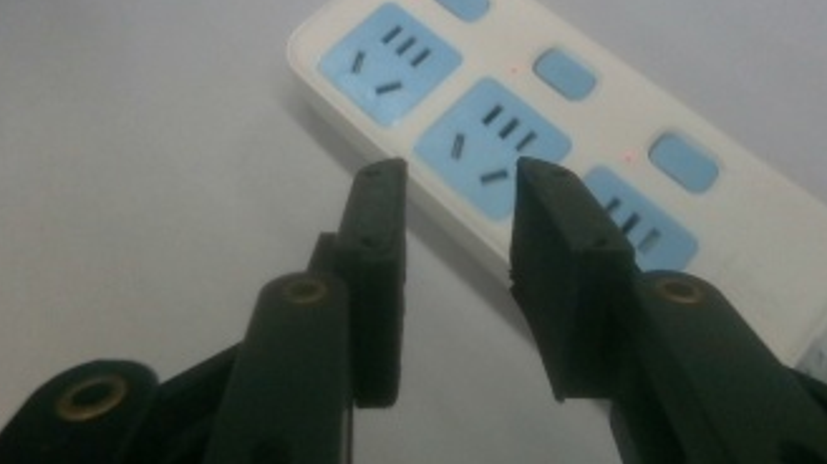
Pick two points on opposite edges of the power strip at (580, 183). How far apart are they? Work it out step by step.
True size: about 16.5 cm
Edge pixels: (329, 5), (806, 344)
Apparent size = sqrt((806 - 329)^2 + (344 - 5)^2) = 585 px
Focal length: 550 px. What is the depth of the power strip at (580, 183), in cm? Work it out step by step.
Distance = focal length * true size / apparent size = 550 * 16.5 / 585 = 15.5 cm
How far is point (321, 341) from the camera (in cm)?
6.2
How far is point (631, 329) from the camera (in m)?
0.069
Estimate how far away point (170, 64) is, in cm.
21.1
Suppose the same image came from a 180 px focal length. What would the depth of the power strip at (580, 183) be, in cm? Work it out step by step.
Distance = focal length * true size / apparent size = 180 * 16.5 / 585 = 5.1 cm
